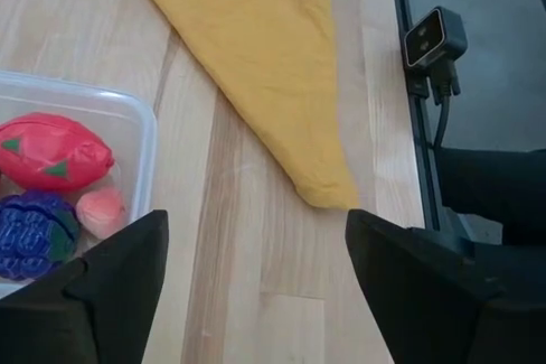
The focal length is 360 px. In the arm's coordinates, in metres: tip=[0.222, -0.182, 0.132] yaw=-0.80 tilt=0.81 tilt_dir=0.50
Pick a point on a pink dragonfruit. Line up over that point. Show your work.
Pink dragonfruit: at (46, 154)
Where the gripper would land: (185, 280)
Gap right in the picture: about -0.087 m
Gap up in the picture: about 0.060 m
Picture right, in the arm's axes = (cos(yaw), sin(yaw)) = (cos(-0.80), sin(-0.80)) = (0.697, -0.717)
Picture up, in the arm's axes = (-sin(yaw), cos(yaw)) = (0.717, 0.697)
Move = gap right * picture right + gap up * picture up = -0.087 * (0.697, -0.717) + 0.060 * (0.717, 0.697) = (-0.018, 0.104) m
Goal = tip + move = (0.222, -0.182) + (-0.018, 0.104) = (0.204, -0.078) m
Length of the move = sqrt((-0.018)^2 + 0.104^2) = 0.106 m
Lined up to begin with (within 0.02 m)? 0.106 >= 0.02, so no
